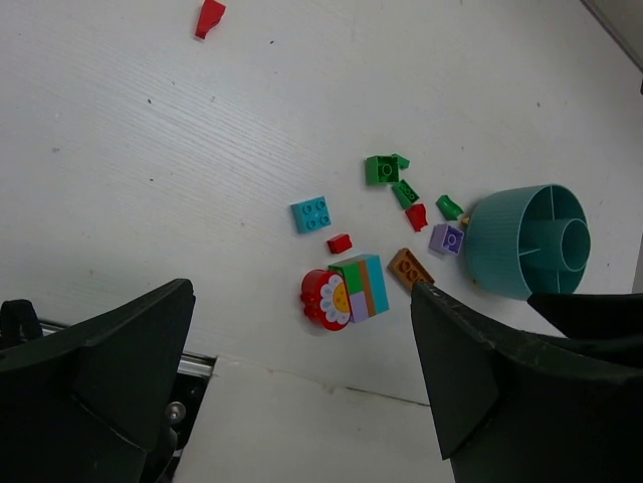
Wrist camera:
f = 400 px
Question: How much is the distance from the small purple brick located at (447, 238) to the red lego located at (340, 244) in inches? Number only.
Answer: 6.1

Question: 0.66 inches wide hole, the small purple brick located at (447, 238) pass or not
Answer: no

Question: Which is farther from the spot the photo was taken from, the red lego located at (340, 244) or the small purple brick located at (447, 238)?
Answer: small purple brick

